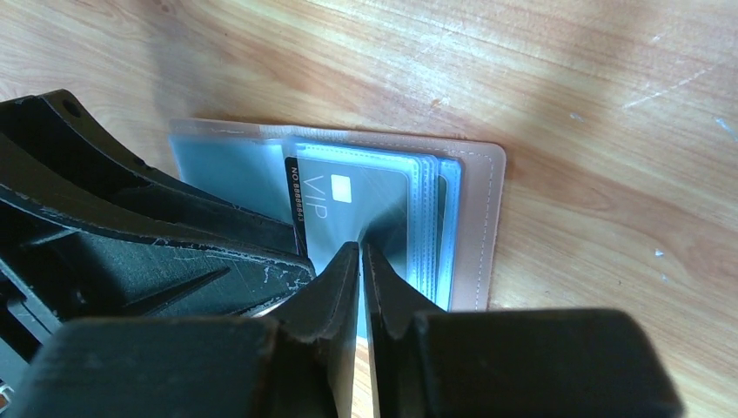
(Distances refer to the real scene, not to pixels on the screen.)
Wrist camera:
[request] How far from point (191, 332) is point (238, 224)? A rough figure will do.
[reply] 14 cm
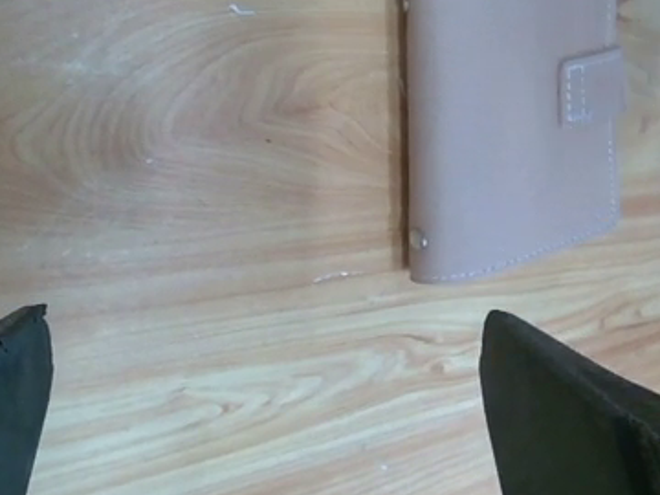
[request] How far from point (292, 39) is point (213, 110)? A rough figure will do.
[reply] 3 cm
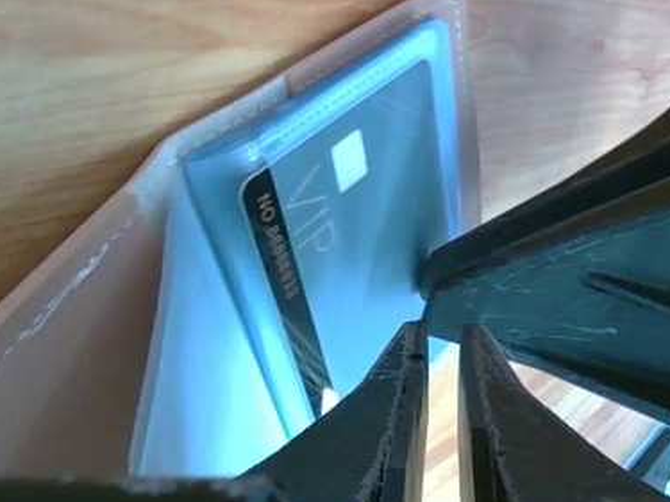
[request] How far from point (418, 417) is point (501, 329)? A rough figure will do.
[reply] 7 cm
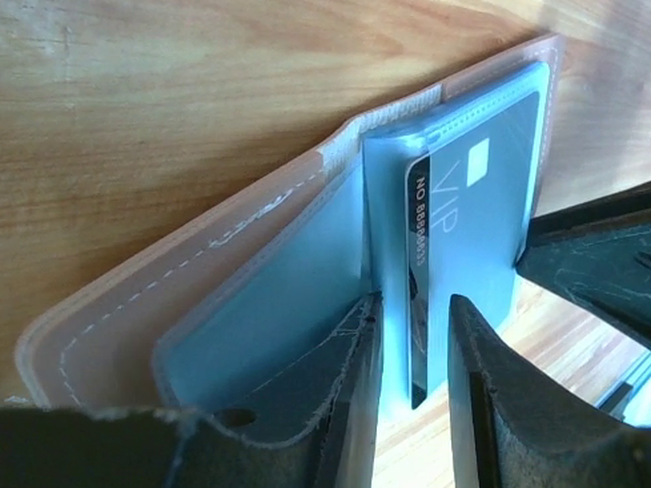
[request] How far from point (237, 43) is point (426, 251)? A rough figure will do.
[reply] 7 cm
